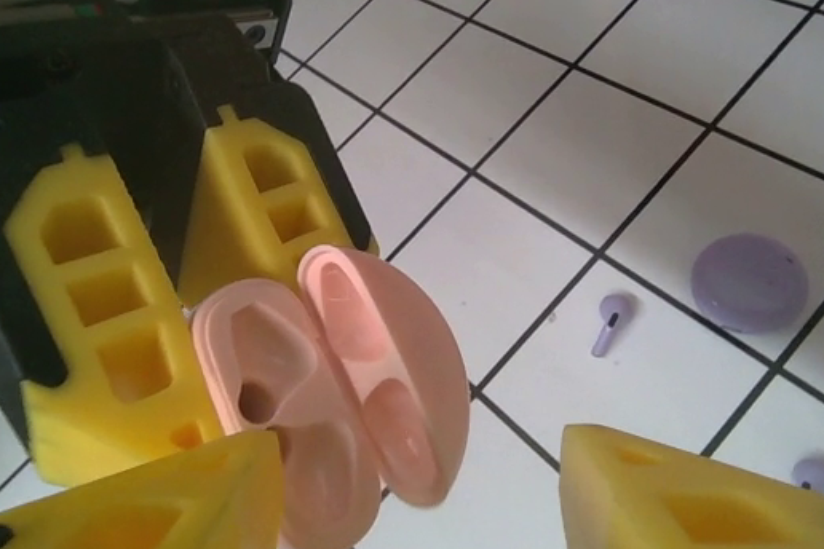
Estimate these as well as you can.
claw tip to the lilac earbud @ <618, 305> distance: 25.5 centimeters
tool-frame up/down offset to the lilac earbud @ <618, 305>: 10.8 centimeters down
